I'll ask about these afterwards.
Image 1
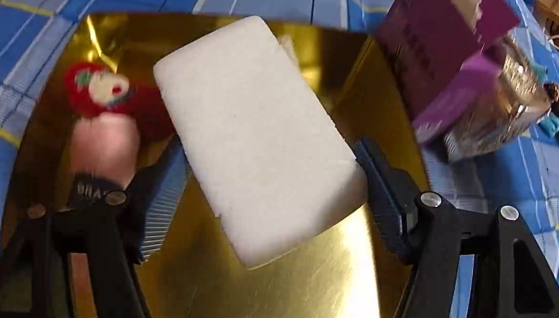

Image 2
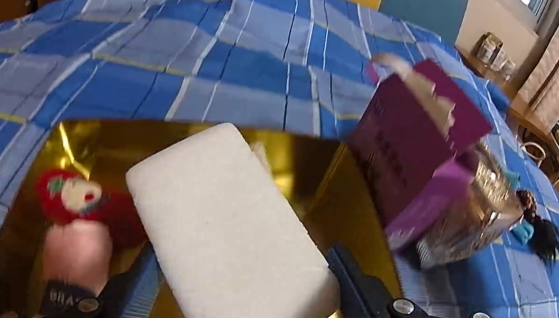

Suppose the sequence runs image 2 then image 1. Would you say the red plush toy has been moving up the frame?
yes
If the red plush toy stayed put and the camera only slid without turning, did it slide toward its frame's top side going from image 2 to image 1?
no
